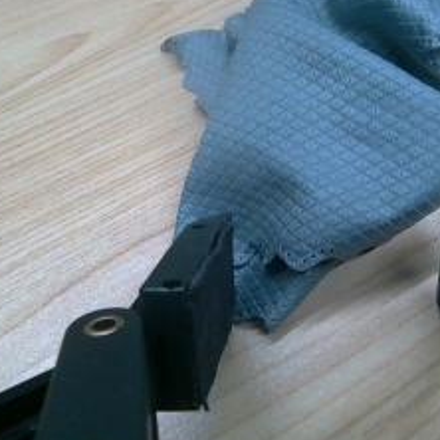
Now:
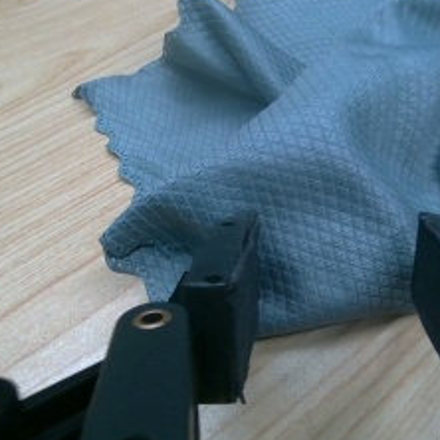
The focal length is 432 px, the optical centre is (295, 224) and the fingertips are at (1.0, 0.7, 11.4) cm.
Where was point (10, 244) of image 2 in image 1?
[99, 198]
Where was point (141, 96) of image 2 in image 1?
[230, 53]
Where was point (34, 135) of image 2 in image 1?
[122, 87]
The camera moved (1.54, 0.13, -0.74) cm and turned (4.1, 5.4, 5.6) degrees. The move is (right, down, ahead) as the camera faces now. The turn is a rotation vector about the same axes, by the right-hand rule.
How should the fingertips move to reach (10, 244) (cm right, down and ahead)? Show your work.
Match in image 1: (99, 198)
Lens distortion: small
Without the rotation = (99, 198) rotated by (-4.1, -5.4, -5.6) degrees = (47, 251)
Parallax in x = 47 - 10 = 37 px
Pixels from centre = 47 - 295 = -248 px
Depth = (focal length · move right - pixels from centre · move ahead) / parallax = (432 · 1.54 - (-248) · (-0.74)) / 37 = (665.28 - 183.52) / 37 = 481.76 / 37 = 13.0 cm
Right of the camera = (x - centre x) · depth / focal length = (10 - 295) · 13.0 / 432 = -8.6 cm
Down from the camera = (y - centre y) · depth / focal length = (244 - 224) · 13.0 / 432 = 0.6 cm
From the fingertips = (right, down, depth) - fingertips = (-8.6, 0.6, 13.0) - (1.0, 0.7, 11.4) = (-9.6, -0.1, 1.6) cm
Is that point where the fingertips would close? no
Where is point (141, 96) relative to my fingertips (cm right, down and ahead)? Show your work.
Match in image 1: (230, 53)
Lens distortion: small
Without the rotation = (230, 53) rotated by (-4.1, -5.4, -5.6) degrees = (175, 94)
Parallax in x = 175 - 141 = 34 px
Pixels from centre = 175 - 295 = -120 px
Depth = (focal length · move right - pixels from centre · move ahead) / parallax = (432 · 1.54 - (-120) · (-0.74)) / 34 = (665.28 - 88.8) / 34 = 576.48 / 34 = 17.0 cm
Right of the camera = (x - centre x) · depth / focal length = (141 - 295) · 17.0 / 432 = -6.1 cm
Down from the camera = (y - centre y) · depth / focal length = (96 - 224) · 17.0 / 432 = -5.0 cm
From the fingertips = (right, down, depth) - fingertips = (-6.1, -5.0, 17.0) - (1.0, 0.7, 11.4) = (-7.1, -5.7, 5.6) cm
Is that point where the fingertips would close? no
